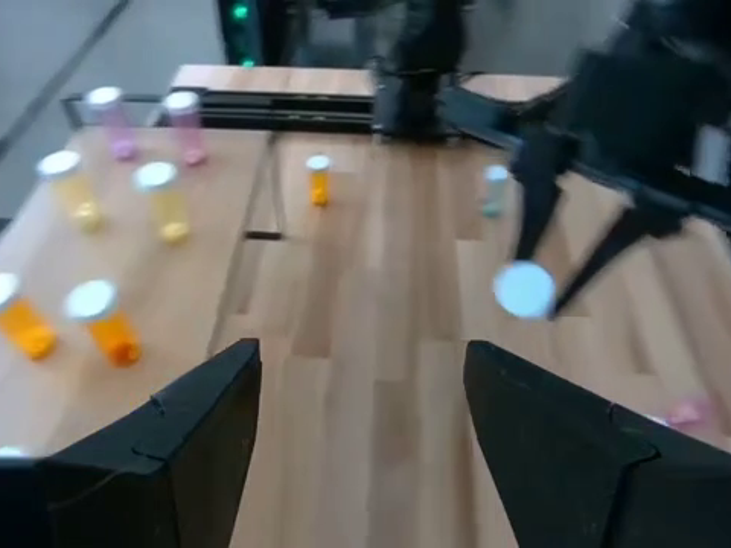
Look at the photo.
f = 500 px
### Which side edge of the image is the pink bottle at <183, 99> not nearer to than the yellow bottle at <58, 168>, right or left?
Left.

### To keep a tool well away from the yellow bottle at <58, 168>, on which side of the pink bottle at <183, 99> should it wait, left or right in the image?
Right.

